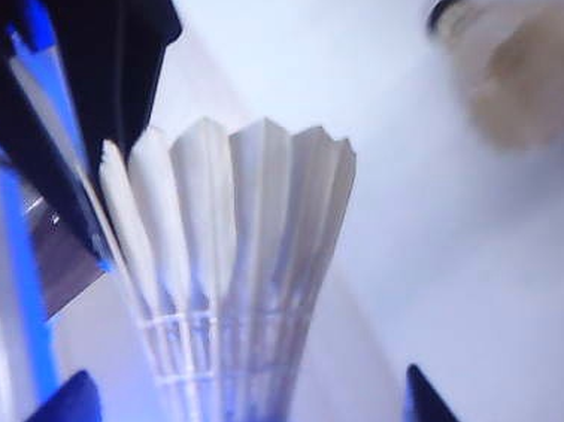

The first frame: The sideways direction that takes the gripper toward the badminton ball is right.
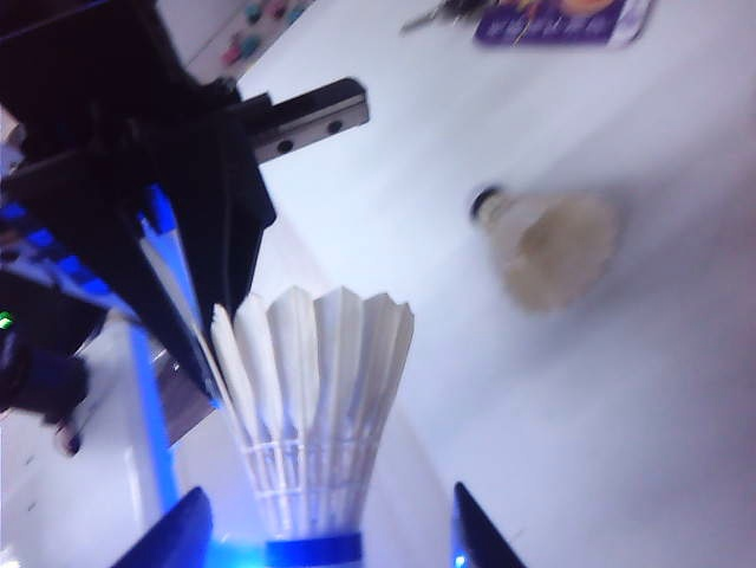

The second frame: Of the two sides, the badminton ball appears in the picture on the right.
